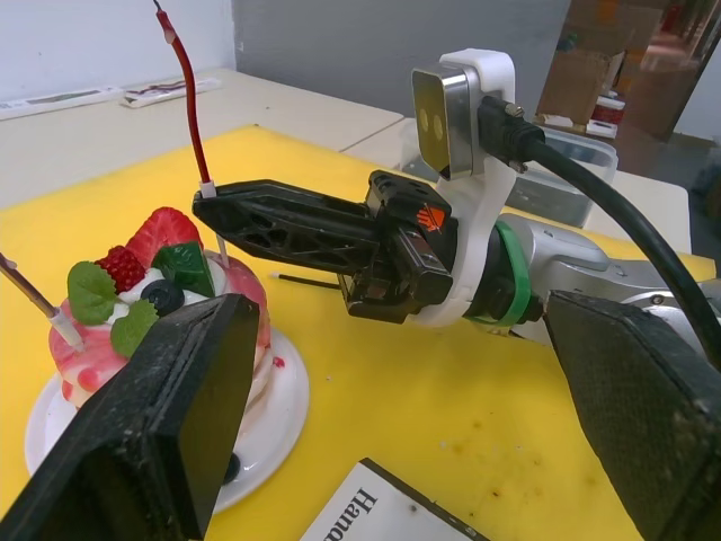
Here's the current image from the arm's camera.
Question: Next, the distance between the surface at (317, 331) and the surface at (232, 491).
(A) 4 in
(B) 7 in
Answer: (A)

Question: Tell me the distance from the camera to the surface at (317, 331).
(A) 27 in
(B) 17 in
(C) 10 in
Answer: (C)

Question: How far is the surface at (312, 392) from me, looking through this camera?
(A) 9 in
(B) 15 in
Answer: (A)

Question: Of the surface at (442, 281) and the surface at (554, 329), which lies nearer to the camera?
(A) the surface at (442, 281)
(B) the surface at (554, 329)
Answer: (B)

Question: What's the depth to the surface at (127, 114)?
(A) 24 in
(B) 12 in
Answer: (A)

Question: The surface at (523, 500) is how far from the surface at (127, 114)?
(A) 26 in
(B) 13 in
Answer: (A)

